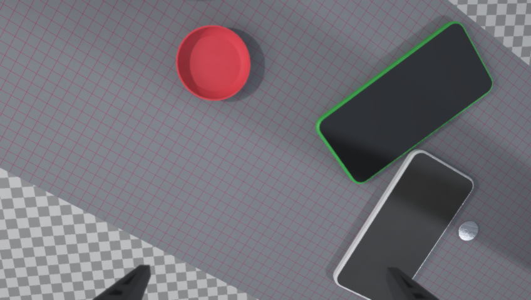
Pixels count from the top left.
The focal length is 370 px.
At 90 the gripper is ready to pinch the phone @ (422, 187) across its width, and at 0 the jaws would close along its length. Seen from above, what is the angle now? 61°
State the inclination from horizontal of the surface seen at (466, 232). 0°
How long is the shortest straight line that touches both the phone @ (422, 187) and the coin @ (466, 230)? 1.6 cm
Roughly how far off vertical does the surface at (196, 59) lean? 90°
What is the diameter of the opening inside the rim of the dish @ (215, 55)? 5.7 cm
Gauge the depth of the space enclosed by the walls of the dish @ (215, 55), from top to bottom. 1.0 cm
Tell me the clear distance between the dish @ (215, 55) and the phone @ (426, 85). 7.2 cm
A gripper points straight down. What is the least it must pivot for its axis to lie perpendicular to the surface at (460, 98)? 0°
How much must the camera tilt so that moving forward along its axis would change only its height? 14°
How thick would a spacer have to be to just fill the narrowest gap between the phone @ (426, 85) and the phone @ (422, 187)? 0.4 cm
